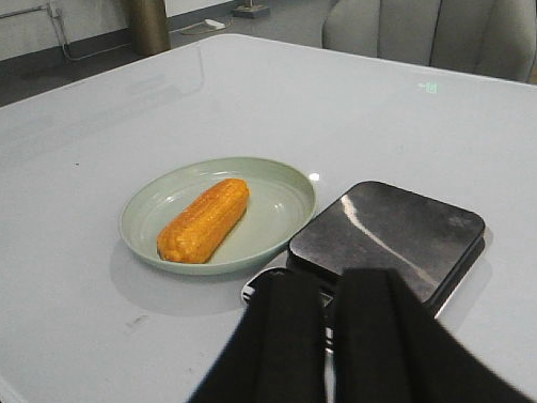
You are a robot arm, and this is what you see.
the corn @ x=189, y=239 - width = 4cm
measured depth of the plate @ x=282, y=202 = 57cm
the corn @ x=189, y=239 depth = 46cm
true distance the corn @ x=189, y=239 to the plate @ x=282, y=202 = 13cm
